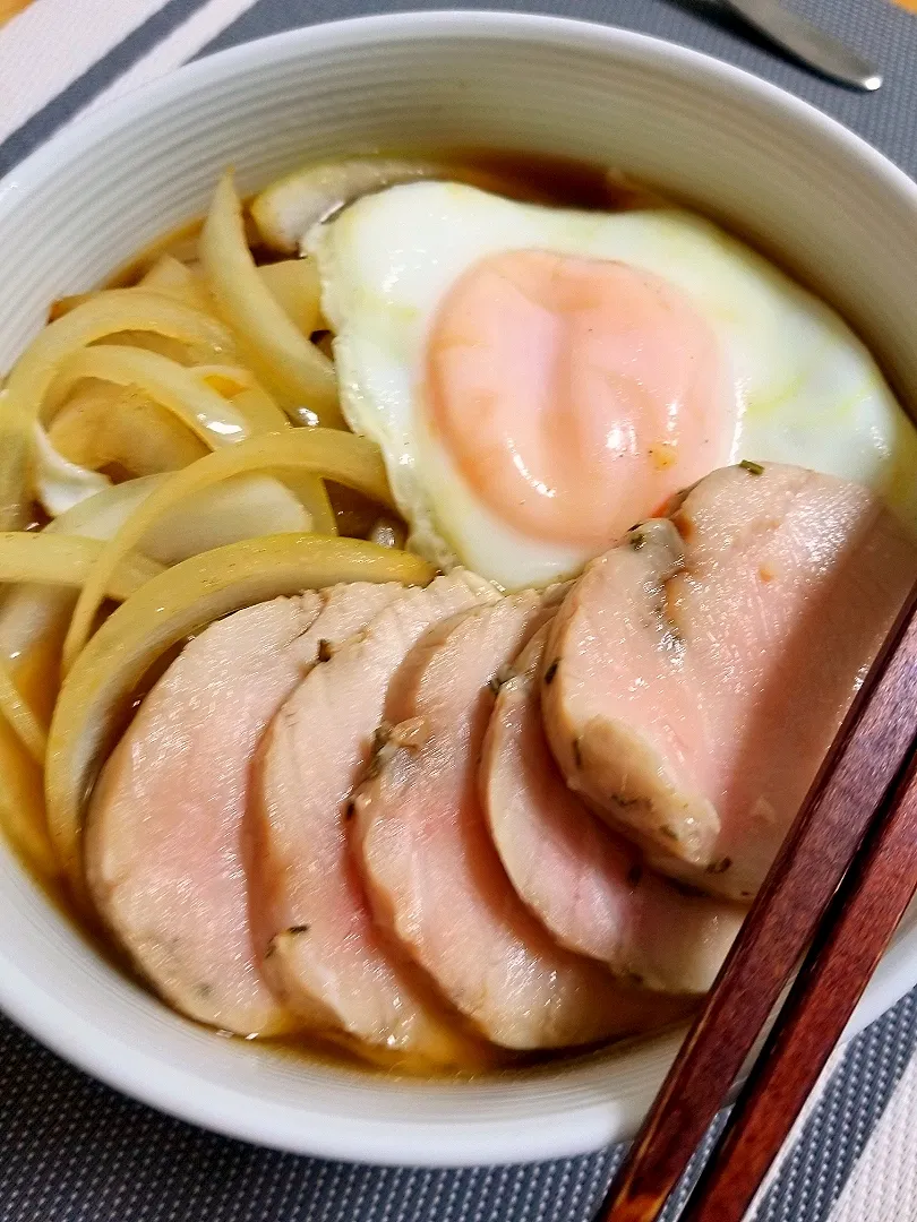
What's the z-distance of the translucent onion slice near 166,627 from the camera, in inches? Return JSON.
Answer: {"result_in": 7.6}
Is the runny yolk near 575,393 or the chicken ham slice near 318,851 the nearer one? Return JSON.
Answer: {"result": "chicken ham slice"}
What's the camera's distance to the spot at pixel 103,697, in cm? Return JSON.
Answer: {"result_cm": 19.2}
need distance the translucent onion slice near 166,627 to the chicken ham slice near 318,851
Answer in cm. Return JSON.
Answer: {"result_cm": 3.9}
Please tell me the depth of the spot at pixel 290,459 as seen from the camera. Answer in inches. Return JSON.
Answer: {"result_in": 8.0}
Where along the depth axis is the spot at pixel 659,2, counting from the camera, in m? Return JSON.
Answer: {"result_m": 0.268}
